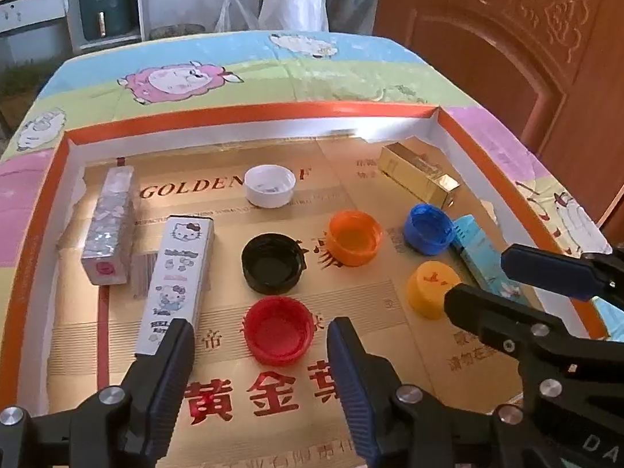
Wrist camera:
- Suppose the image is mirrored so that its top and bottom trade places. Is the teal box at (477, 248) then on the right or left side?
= right
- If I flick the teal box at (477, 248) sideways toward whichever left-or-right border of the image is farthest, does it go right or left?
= left
